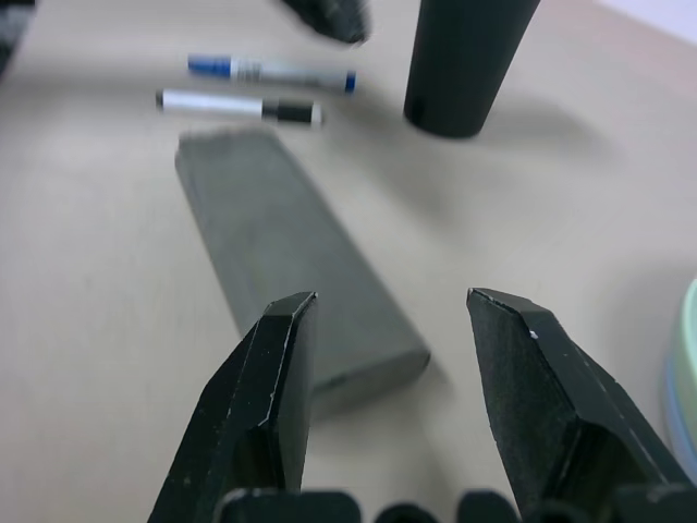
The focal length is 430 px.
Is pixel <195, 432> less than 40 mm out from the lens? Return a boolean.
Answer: False
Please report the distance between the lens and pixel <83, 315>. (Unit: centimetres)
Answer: 17.2 cm
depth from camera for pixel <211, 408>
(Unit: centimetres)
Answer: 6.4 cm
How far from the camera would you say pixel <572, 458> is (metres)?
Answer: 0.063 m
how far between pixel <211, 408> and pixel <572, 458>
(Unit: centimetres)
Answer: 5.4 cm
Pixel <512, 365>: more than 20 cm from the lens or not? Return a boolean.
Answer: False
